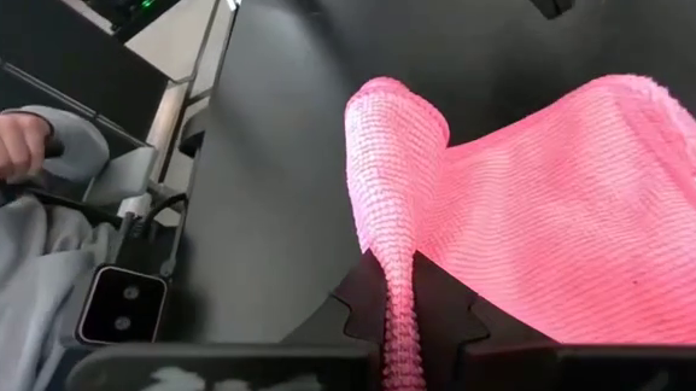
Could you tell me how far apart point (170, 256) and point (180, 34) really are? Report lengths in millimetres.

about 2847 mm

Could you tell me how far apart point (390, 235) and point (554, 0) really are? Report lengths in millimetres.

about 107 mm

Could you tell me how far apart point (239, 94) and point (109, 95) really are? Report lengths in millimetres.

about 2271 mm

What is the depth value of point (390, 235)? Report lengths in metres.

about 0.099 m

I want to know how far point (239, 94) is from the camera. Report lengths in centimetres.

about 31.3 cm

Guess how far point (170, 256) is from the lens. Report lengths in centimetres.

about 27.2 cm

